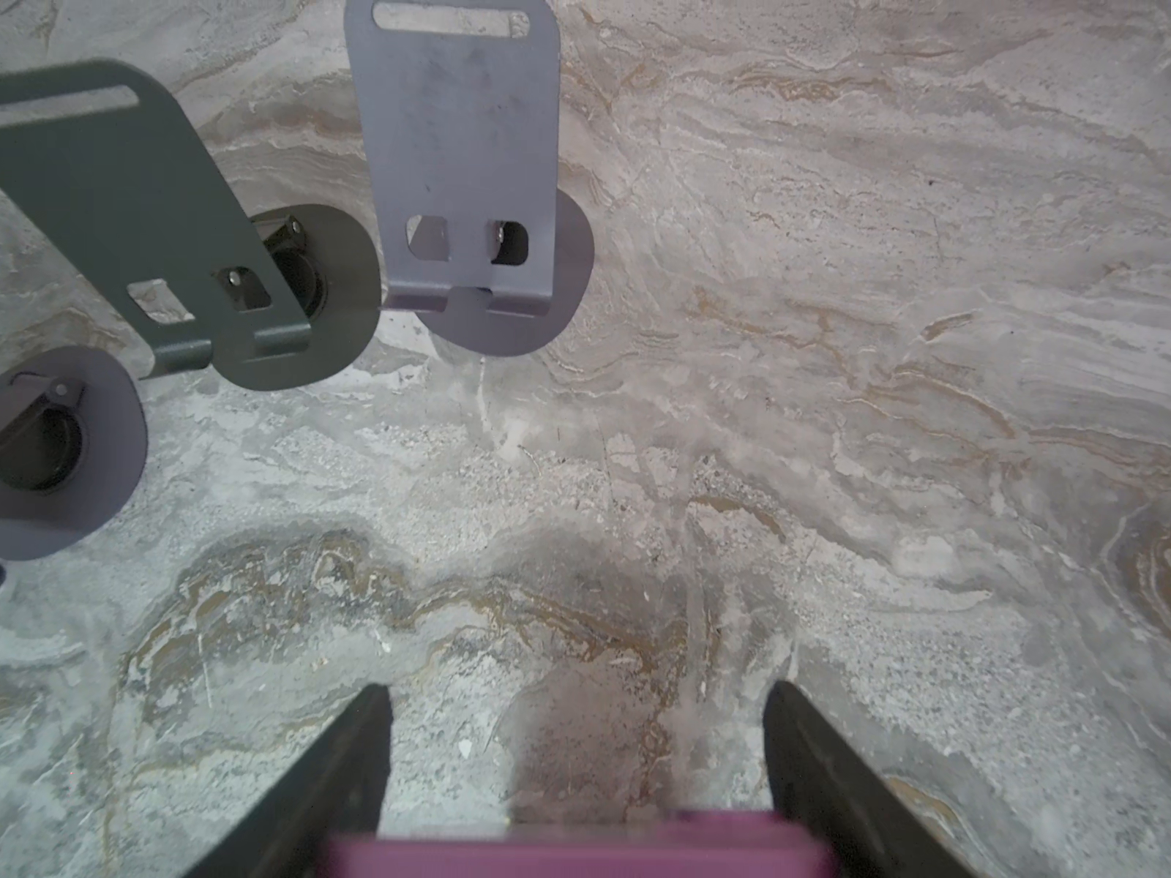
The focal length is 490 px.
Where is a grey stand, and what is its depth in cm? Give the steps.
Position in the image: (489, 239)
Endpoints: (372, 186), (557, 158)
Size in the image = sqrt((557 - 372)^2 + (186 - 158)^2) = 187 px
True size ≈ 5.9 cm
Depth = focal length * true size / size in the image = 490 * 5.9 / 187 = 15.5 cm
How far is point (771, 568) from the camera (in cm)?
19.6
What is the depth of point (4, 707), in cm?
19.3
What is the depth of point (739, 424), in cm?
20.7
